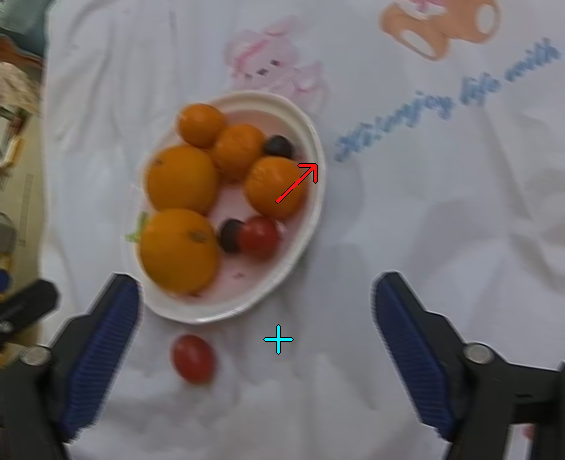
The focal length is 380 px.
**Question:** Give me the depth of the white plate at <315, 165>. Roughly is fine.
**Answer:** 258 millimetres

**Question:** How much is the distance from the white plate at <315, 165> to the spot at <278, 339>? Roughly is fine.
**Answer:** 121 millimetres

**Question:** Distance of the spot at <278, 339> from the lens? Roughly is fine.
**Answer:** 250 millimetres

